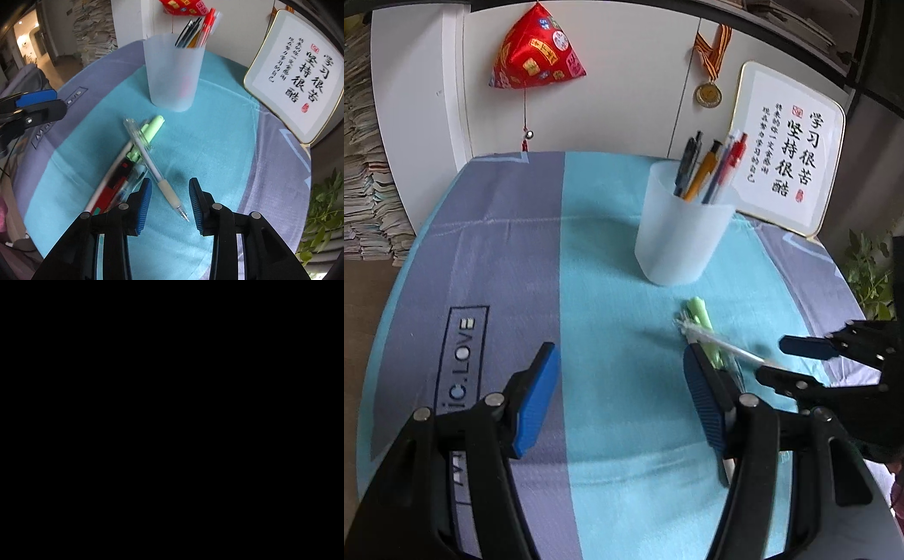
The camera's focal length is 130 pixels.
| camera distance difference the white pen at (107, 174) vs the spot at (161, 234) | 2.2 cm. |
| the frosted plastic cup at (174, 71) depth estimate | 12.6 cm. |
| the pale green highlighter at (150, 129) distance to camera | 15.5 cm. |
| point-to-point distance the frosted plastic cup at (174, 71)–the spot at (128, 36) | 70.7 cm. |
